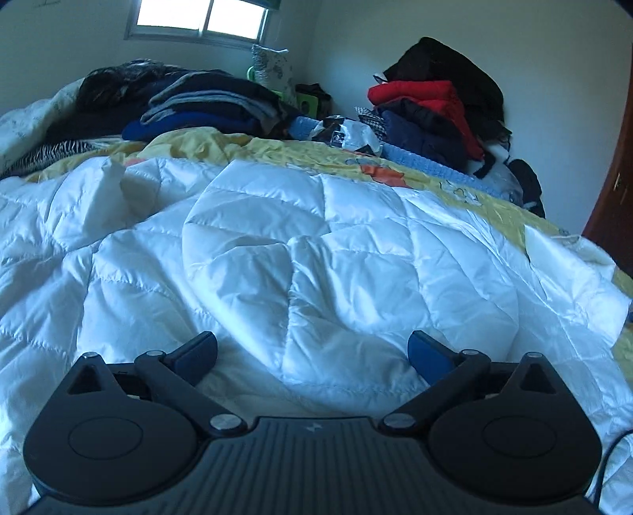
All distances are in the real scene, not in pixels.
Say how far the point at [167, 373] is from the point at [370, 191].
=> About 0.237m, straight-line.
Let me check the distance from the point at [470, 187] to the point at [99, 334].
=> Close to 0.708m.
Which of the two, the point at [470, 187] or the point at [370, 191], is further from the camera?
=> The point at [470, 187] is the more distant one.
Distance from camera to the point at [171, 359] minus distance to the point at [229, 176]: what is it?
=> My estimate is -0.144m.
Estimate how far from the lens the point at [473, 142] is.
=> It's about 1.350m away.
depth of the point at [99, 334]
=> Looks like 0.110m.
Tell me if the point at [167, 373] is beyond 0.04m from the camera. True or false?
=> true
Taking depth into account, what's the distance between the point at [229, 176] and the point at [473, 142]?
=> 1.583m
